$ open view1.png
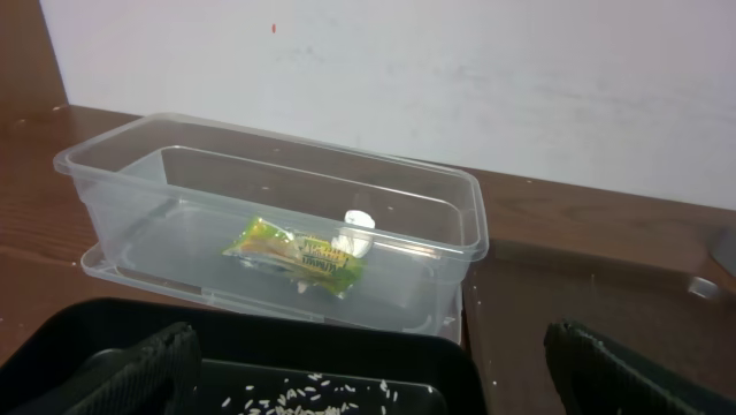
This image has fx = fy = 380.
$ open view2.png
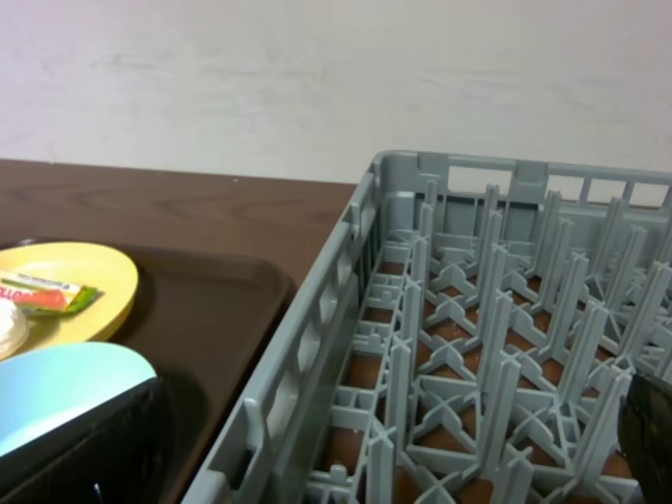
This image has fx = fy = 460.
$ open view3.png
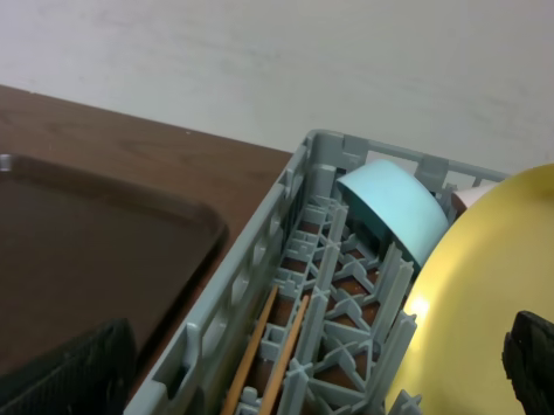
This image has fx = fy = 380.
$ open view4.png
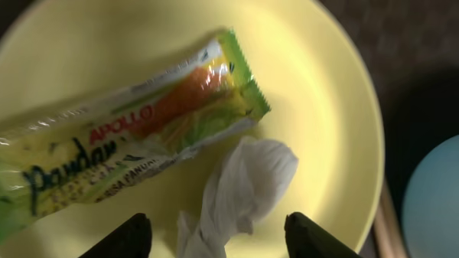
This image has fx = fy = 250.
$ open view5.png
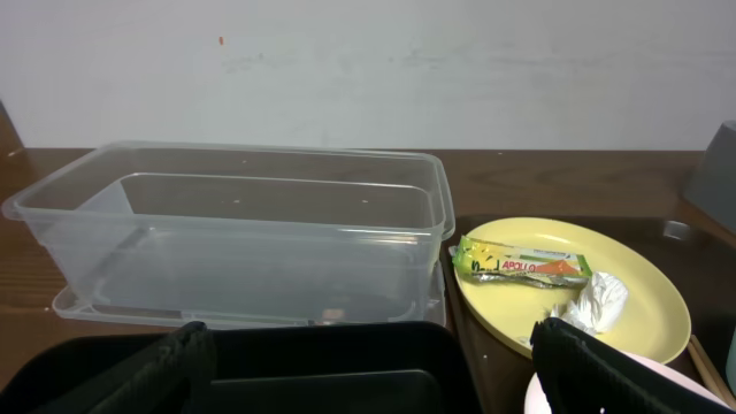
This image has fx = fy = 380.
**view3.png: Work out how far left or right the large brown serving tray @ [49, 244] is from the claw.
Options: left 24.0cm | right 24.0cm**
left 24.0cm

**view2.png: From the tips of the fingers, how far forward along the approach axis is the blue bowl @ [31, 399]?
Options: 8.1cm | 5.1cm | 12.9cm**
12.9cm

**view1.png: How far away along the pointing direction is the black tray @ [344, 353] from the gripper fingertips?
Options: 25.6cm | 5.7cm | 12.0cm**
12.0cm

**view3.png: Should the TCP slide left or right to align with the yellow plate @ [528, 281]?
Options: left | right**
right

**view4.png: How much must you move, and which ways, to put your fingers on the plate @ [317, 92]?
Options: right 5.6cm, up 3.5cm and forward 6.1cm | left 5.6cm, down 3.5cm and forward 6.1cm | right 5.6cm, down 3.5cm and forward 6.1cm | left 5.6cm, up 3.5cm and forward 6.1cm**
right 5.6cm, up 3.5cm and forward 6.1cm

